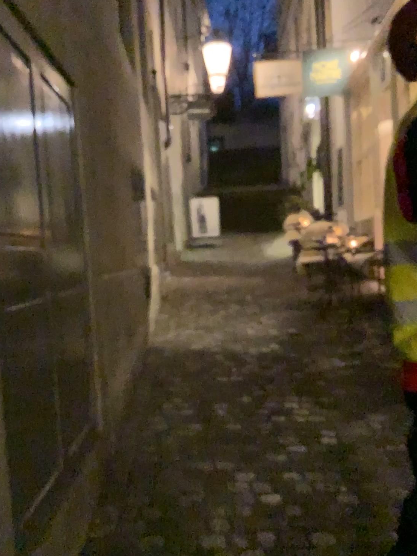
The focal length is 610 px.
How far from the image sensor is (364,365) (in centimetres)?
436

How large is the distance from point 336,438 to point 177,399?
1.07 metres

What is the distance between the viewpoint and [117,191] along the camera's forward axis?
12.5 feet

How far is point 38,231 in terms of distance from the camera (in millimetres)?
2013

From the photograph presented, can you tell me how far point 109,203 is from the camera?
139 inches

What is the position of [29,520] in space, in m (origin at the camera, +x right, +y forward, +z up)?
(-0.55, 1.87, -0.75)

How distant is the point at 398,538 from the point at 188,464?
1.69 m

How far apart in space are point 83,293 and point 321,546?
1.40m

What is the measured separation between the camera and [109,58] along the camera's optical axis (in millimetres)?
3859

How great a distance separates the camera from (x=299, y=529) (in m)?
2.28

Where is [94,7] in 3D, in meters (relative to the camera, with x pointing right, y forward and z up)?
(-0.64, 3.52, 1.53)

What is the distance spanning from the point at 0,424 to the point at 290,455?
1.82 m

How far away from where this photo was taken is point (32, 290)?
1.91 meters

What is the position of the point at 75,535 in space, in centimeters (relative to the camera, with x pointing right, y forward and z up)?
(-43, 193, -82)

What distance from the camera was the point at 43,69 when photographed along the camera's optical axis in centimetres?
227

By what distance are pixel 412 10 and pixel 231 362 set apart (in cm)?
338

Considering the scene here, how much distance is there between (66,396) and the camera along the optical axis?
2.25 m

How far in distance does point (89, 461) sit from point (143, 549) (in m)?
0.56
